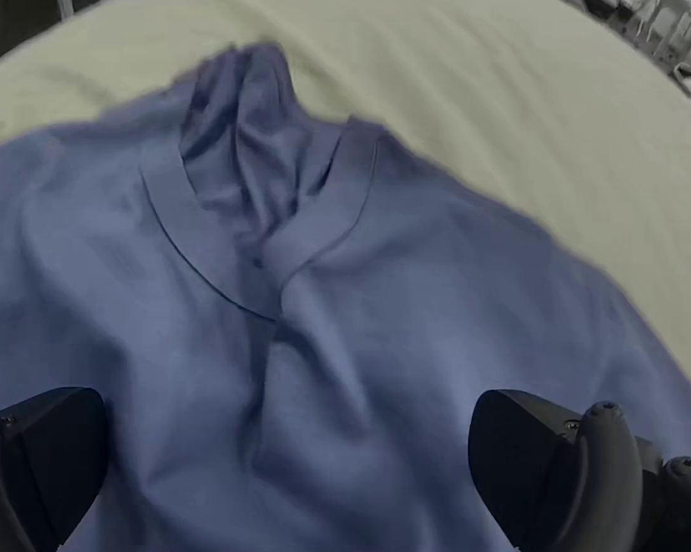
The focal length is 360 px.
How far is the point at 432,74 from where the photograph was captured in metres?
0.24

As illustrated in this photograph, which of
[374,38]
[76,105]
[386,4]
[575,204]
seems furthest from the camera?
[386,4]

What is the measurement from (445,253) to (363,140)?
7.6cm

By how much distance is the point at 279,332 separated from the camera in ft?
0.46

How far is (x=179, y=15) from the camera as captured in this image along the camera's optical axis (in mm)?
227

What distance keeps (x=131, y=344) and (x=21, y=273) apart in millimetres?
58

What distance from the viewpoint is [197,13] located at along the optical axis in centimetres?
23.2

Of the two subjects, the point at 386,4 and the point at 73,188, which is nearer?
the point at 73,188

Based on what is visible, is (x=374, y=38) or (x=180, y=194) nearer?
(x=180, y=194)

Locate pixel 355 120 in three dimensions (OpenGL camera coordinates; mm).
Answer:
(8, 86, -187)

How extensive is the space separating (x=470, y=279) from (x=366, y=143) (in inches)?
3.58

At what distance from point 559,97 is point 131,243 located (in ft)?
1.19

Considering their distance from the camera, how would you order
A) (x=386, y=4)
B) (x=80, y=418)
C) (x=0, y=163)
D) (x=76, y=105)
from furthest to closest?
(x=386, y=4) → (x=76, y=105) → (x=0, y=163) → (x=80, y=418)

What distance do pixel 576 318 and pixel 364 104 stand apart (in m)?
0.18

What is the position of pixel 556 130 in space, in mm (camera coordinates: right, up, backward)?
(174, 108, -241)

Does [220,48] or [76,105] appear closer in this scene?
[76,105]

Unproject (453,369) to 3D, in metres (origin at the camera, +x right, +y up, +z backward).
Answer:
(0.045, -0.040, -0.144)

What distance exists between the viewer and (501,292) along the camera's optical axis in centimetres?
17.2

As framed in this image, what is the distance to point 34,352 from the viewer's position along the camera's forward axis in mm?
101

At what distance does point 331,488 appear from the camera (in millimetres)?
117

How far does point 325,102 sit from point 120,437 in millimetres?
201

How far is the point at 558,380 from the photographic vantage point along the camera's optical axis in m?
0.16

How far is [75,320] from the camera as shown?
117mm
